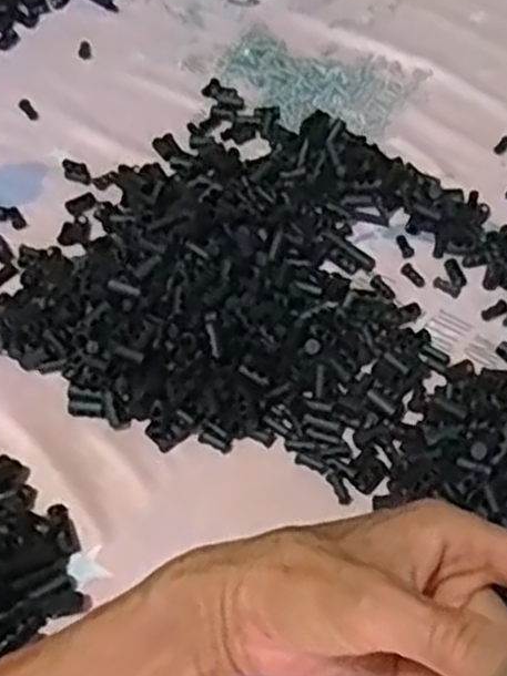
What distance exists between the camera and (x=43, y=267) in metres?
0.52

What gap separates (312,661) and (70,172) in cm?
37.9

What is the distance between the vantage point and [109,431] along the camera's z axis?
0.45m

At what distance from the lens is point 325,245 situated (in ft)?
1.75

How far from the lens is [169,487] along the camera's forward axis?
1.415ft

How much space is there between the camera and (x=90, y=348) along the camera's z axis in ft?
1.52

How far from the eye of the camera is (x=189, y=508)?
42.4 cm

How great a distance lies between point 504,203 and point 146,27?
1.095 ft

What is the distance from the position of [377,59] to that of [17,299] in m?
0.35

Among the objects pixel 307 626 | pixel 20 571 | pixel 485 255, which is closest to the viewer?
pixel 307 626

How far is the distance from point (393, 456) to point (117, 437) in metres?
0.14

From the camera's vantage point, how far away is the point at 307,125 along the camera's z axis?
1.984 ft

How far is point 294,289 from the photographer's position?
19.66 inches

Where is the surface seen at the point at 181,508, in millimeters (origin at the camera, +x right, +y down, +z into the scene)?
(-35, 83, 424)

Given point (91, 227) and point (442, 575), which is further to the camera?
point (91, 227)

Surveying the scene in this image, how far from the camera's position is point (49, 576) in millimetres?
392

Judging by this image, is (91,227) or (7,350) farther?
(91,227)

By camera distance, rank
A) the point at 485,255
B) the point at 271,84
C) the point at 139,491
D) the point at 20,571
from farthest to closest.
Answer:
the point at 271,84
the point at 485,255
the point at 139,491
the point at 20,571

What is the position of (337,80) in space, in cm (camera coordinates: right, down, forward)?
(6.4, -19.4, 65.2)

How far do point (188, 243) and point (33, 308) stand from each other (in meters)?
0.09

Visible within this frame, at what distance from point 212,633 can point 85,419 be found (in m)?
0.18

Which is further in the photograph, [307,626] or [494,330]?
[494,330]

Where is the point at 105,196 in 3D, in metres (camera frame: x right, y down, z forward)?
(-0.094, -0.090, 0.564)
